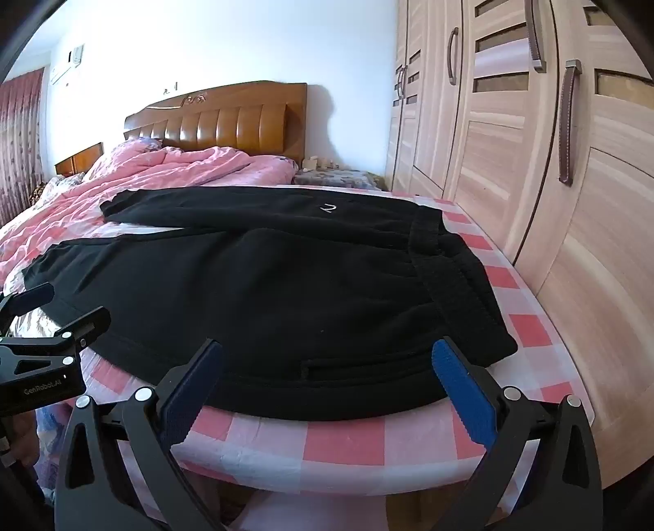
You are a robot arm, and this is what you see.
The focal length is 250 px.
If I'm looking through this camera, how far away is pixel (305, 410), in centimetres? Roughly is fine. 17
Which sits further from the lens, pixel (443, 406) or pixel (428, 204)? pixel (428, 204)
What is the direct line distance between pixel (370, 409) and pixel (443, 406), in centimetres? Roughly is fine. 6
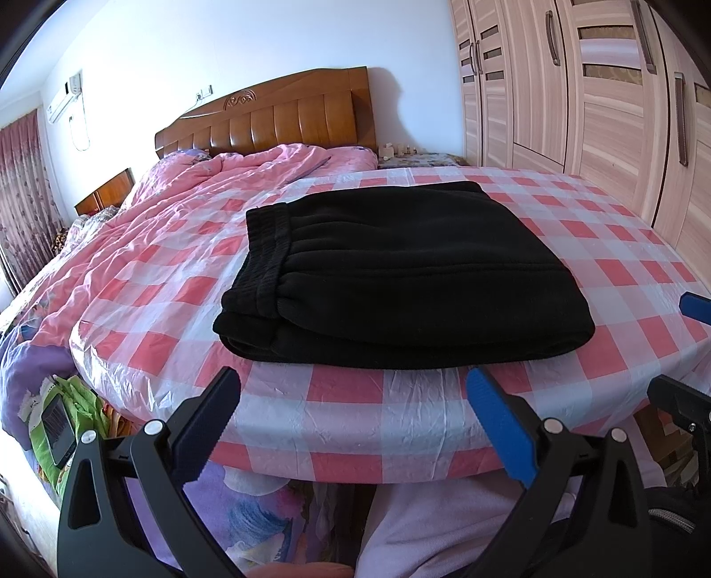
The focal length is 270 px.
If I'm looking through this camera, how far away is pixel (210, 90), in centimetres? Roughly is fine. 146
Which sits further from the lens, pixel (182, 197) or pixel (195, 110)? pixel (195, 110)
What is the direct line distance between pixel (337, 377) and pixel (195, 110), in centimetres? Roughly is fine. 233
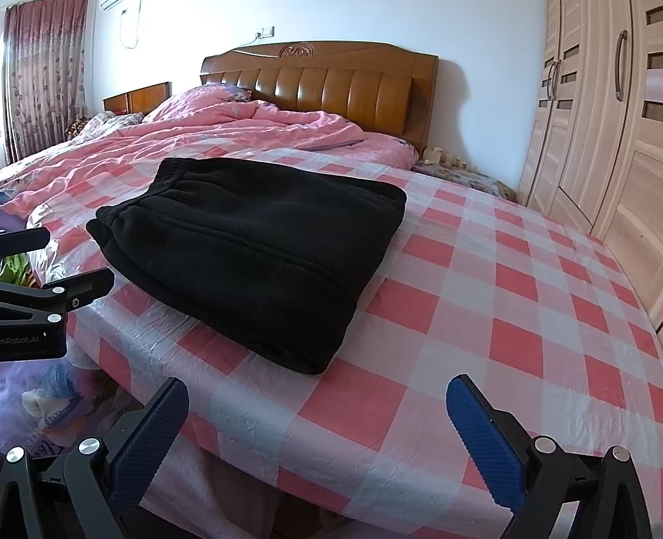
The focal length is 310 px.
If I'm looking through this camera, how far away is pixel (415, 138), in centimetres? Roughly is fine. 170
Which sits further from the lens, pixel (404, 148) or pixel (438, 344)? pixel (404, 148)
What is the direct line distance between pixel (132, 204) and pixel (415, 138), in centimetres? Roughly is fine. 174
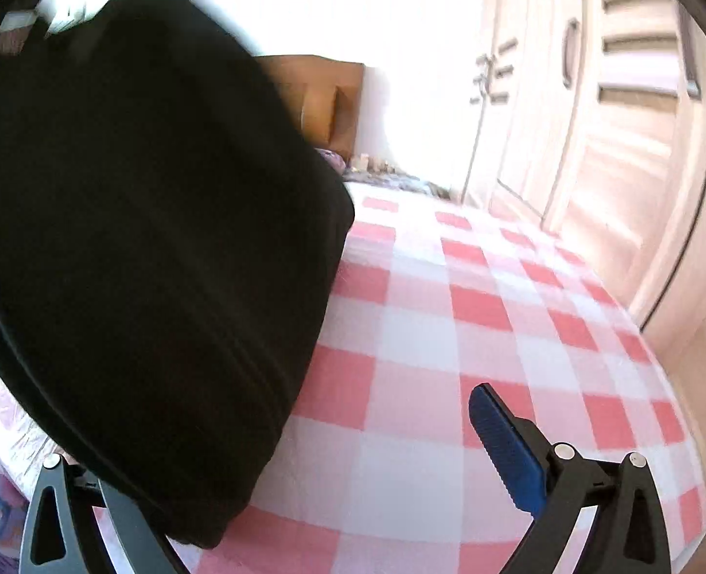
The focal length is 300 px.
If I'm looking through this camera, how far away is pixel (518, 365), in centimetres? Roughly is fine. 21
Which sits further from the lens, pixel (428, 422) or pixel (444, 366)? pixel (444, 366)
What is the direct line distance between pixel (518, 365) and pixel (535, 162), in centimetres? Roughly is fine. 71
